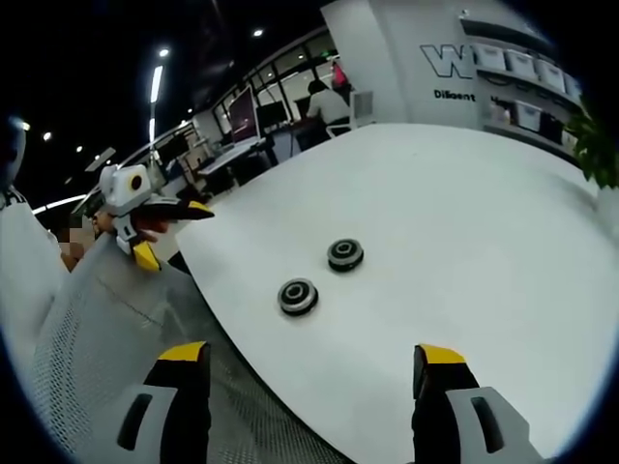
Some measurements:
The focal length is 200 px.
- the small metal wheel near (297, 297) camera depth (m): 0.204
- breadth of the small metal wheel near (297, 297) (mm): 42
